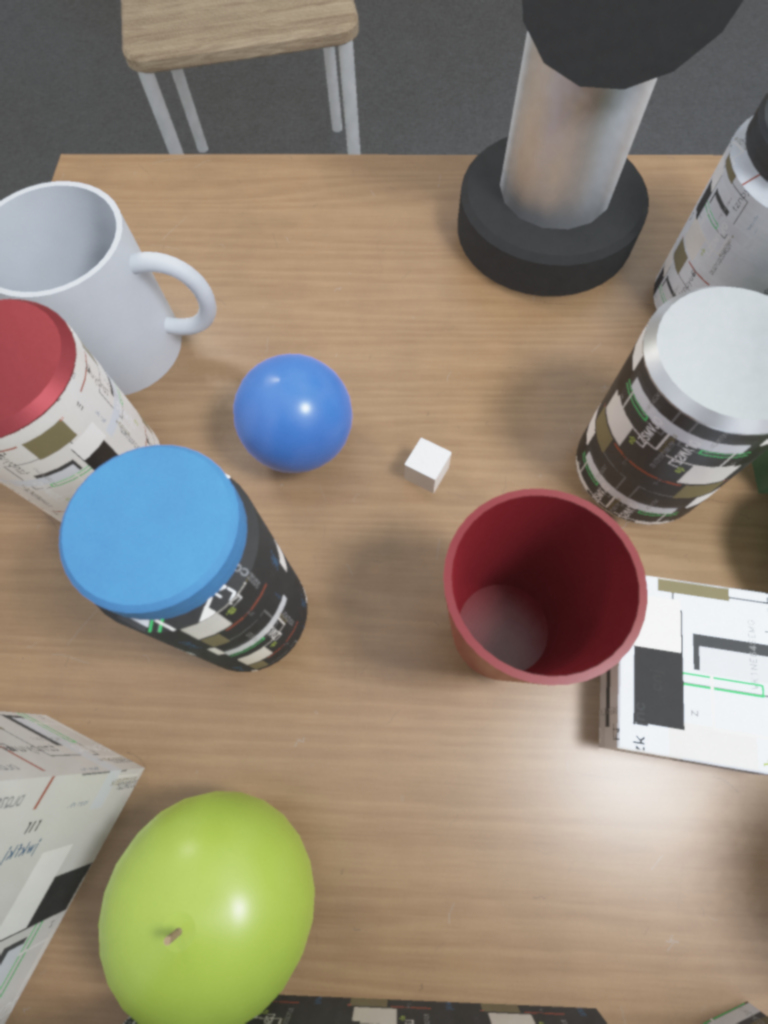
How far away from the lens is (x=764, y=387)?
232 millimetres

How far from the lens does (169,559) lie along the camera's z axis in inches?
7.09

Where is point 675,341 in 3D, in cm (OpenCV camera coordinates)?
(12.1, -7.1, 24.2)

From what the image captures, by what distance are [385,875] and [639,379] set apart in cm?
25.0

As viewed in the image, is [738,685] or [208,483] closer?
[208,483]

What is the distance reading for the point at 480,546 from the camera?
0.258 meters

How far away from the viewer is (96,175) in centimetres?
44.4

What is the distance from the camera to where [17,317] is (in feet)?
0.838

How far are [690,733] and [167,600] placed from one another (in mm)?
232

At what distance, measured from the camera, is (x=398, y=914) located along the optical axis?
26.3 centimetres

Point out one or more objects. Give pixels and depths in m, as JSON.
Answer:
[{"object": "jar", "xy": [183, 558], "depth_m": 0.180}, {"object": "ball", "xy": [292, 413], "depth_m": 0.291}]

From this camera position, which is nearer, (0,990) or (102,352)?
(0,990)

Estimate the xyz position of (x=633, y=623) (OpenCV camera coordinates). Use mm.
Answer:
(90, 40, 211)

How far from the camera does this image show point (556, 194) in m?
0.344

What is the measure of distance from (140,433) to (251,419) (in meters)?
0.067

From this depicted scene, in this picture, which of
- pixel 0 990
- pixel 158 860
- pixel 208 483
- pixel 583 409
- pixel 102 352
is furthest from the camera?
pixel 583 409

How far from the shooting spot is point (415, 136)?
162.5 centimetres

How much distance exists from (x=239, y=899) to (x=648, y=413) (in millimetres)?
248
